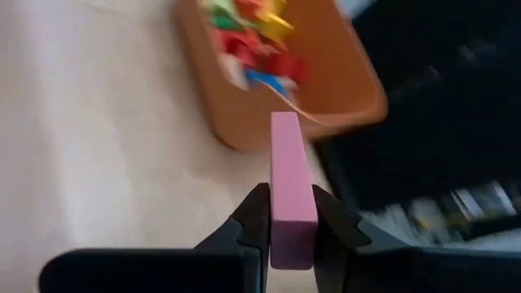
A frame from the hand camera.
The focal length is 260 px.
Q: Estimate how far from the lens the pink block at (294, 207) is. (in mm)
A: 80 mm
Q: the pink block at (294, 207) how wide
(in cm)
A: 1.4 cm
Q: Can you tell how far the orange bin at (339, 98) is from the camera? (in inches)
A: 13.7 in
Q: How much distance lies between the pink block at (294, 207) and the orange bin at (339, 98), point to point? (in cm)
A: 29.5 cm
